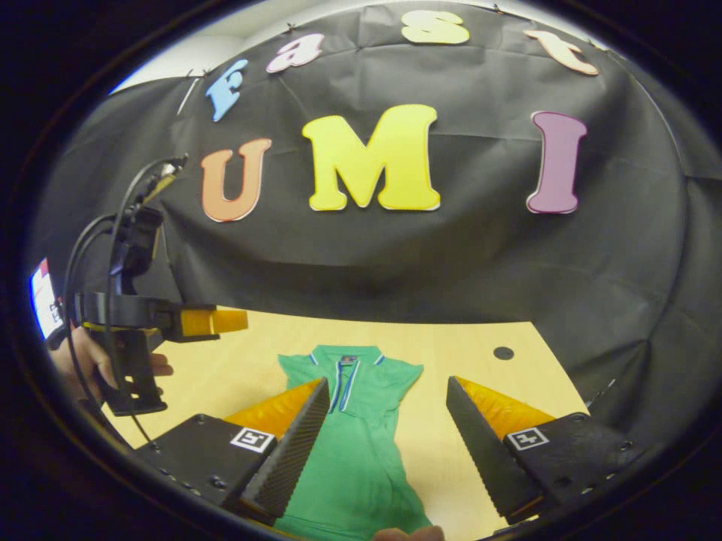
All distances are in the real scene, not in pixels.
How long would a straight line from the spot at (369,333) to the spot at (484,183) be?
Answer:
51.2 centimetres
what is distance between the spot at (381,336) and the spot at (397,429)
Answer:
30.0 centimetres
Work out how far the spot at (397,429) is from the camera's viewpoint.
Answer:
32.4 centimetres
